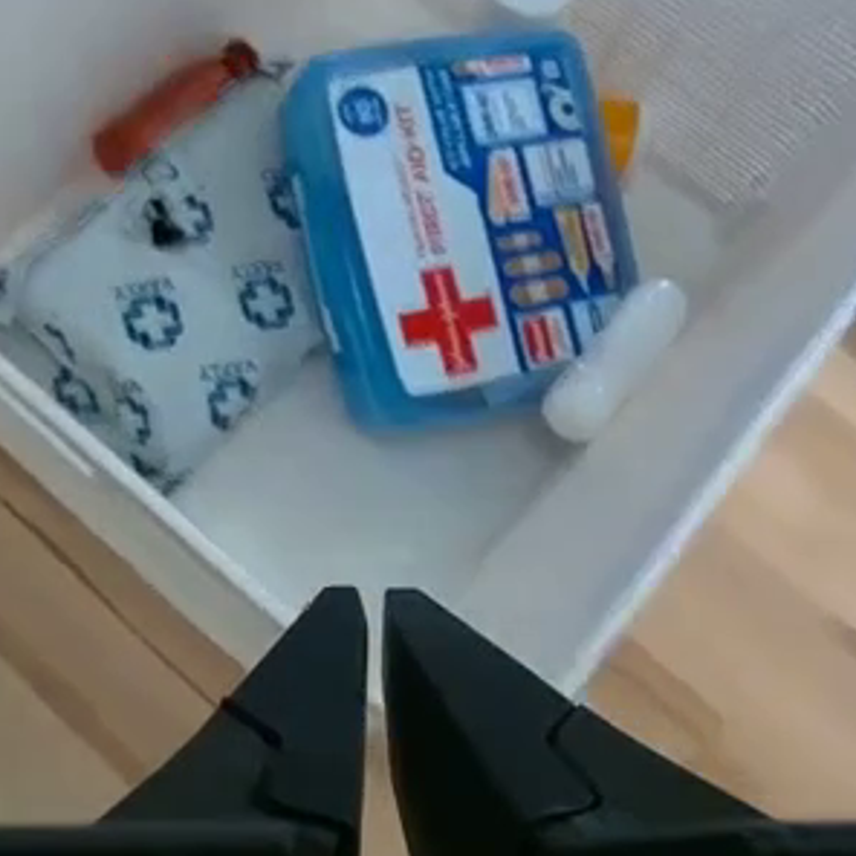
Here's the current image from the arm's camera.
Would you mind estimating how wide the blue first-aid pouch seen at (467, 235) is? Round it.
roughly 0.14 m
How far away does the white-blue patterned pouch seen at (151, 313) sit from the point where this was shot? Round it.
roughly 0.39 m
